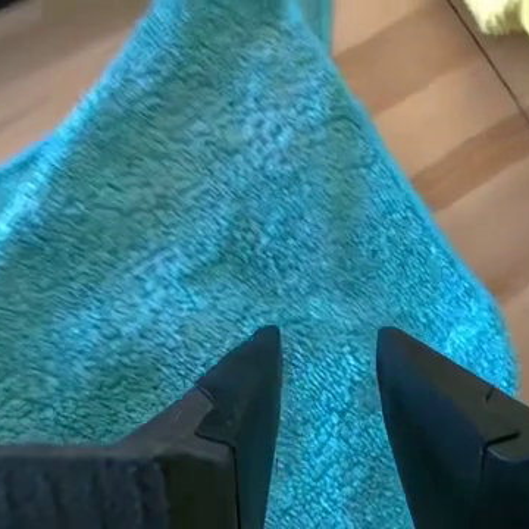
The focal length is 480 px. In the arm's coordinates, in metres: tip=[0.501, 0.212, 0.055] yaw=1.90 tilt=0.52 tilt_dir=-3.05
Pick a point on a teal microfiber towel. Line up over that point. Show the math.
Teal microfiber towel: pixel (207, 215)
Where the gripper would land: (304, 349)
Offset right in the picture ≈ -0.032 m
Offset up in the picture ≈ 0.044 m
Picture right, in the arm's axes = (cos(yaw), sin(yaw)) = (cos(1.90), sin(1.90)) = (-0.323, 0.946)
Picture up, in the arm's axes = (-sin(yaw), cos(yaw)) = (-0.946, -0.323)
Move = offset right × picture right + offset up × picture up = -0.032 × (-0.323, 0.946) + 0.044 × (-0.946, -0.323) = (-0.031, -0.044) m
Goal = tip + move = (0.501, 0.212) + (-0.031, -0.044) = (0.470, 0.168) m
Length of the move = √((-0.031)² + (-0.044)²) = 0.054 m
Lined up before the move (within 0.02 m)? 0.054 ≥ 0.02, so no
